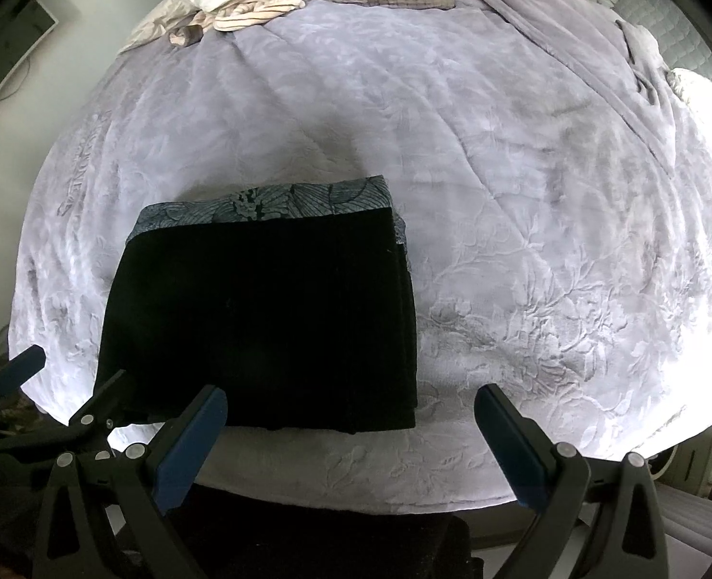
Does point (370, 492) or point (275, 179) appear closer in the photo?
point (370, 492)

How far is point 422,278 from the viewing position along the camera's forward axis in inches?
10.37

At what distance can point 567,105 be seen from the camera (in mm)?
310

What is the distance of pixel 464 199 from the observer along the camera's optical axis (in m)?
0.28

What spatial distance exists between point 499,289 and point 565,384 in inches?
4.58

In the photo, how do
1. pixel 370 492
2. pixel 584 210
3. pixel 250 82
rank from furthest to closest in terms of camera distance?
pixel 250 82
pixel 584 210
pixel 370 492

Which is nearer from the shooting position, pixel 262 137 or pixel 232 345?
pixel 232 345

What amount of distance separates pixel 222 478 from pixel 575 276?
423 millimetres

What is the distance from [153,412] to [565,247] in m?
0.45

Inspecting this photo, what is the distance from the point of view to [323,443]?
0.744ft

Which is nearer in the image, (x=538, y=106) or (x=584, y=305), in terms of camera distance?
(x=584, y=305)

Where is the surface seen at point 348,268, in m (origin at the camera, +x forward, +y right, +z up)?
(0.216, -0.005, 0.015)

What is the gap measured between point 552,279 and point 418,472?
0.750 feet

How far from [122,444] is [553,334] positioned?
501 mm

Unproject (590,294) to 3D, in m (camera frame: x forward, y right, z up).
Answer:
(0.250, 0.260, -0.003)

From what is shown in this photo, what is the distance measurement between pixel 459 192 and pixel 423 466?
268 mm

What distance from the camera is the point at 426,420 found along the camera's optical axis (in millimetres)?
227

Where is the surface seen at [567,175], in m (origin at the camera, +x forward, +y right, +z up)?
(0.284, 0.270, 0.148)

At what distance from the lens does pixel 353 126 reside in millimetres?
308

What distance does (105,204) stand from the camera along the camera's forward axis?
312 millimetres

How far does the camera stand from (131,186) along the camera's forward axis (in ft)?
1.03

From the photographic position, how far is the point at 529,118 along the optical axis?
303 mm

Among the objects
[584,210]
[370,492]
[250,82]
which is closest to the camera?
[370,492]
